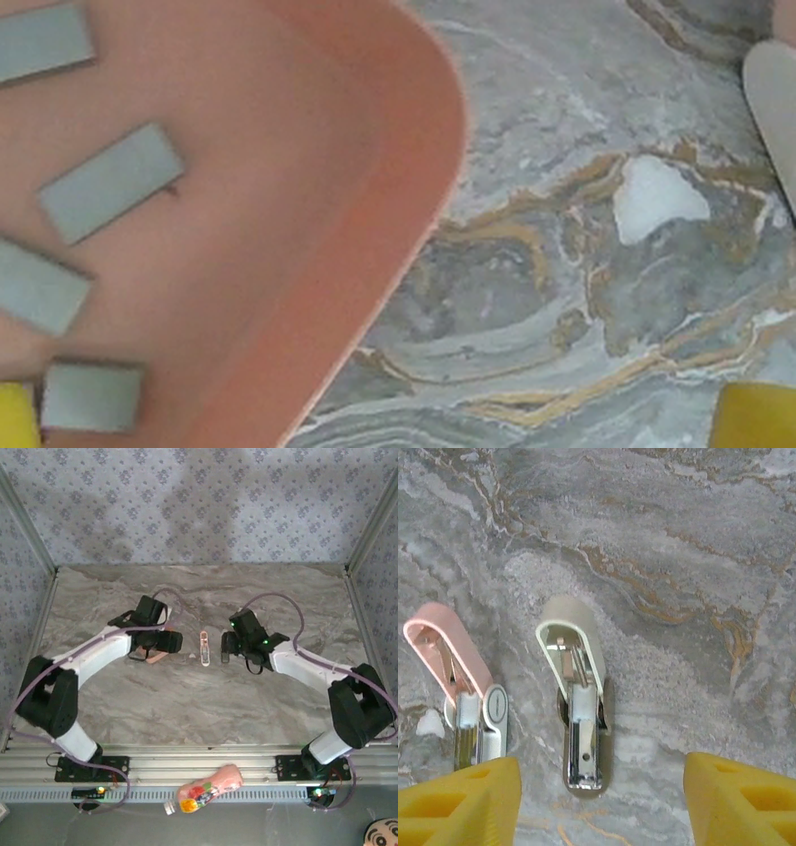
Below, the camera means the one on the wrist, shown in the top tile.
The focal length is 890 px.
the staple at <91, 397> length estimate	1.8 cm
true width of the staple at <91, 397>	1.3 cm
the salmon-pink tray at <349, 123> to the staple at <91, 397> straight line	7.3 cm
